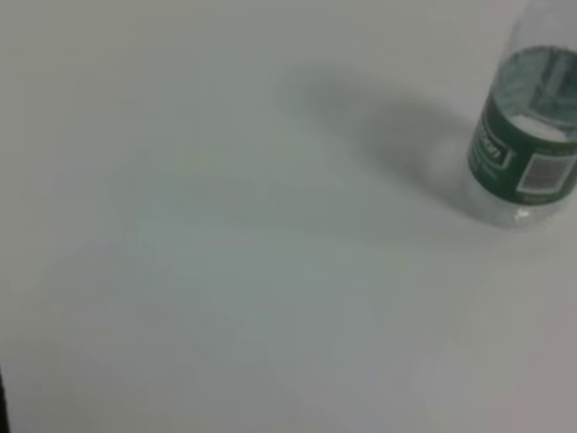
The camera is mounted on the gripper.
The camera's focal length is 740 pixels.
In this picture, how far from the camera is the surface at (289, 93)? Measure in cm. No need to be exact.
The depth is 51 cm.
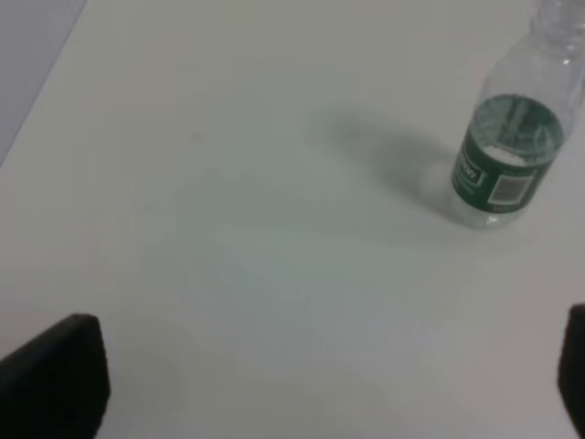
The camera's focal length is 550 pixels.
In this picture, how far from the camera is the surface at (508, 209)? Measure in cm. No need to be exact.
The depth is 41 cm.
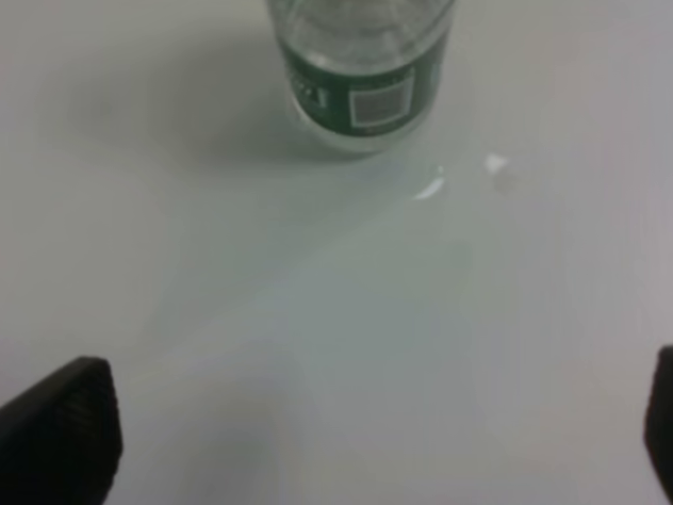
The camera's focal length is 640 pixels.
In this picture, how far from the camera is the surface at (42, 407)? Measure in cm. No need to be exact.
The depth is 10 cm.
